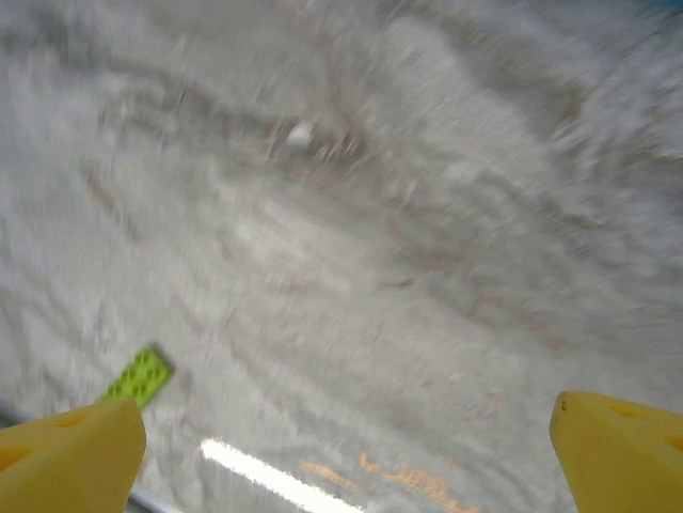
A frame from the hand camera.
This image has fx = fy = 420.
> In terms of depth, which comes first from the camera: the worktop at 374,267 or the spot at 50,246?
the worktop at 374,267
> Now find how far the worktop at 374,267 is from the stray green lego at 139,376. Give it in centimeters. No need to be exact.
roughly 20 centimeters
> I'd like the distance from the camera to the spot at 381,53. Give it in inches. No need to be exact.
roughly 13 inches
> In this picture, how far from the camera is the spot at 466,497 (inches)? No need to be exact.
roughly 10 inches
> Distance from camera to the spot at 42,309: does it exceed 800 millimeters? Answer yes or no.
no
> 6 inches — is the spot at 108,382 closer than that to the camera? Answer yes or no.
no
